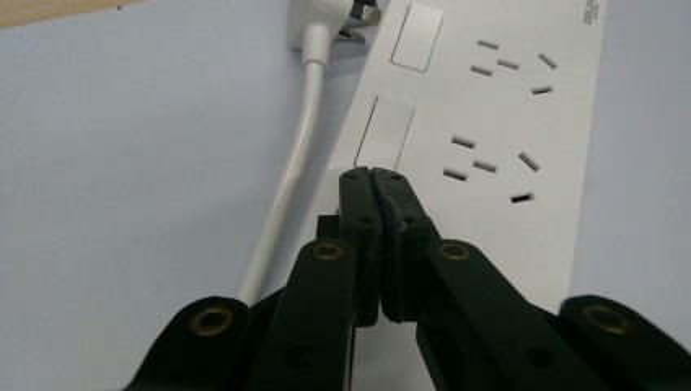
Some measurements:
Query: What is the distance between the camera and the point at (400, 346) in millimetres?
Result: 88
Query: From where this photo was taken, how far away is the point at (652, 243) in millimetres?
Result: 137
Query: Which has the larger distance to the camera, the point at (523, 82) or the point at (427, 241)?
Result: point at (523, 82)
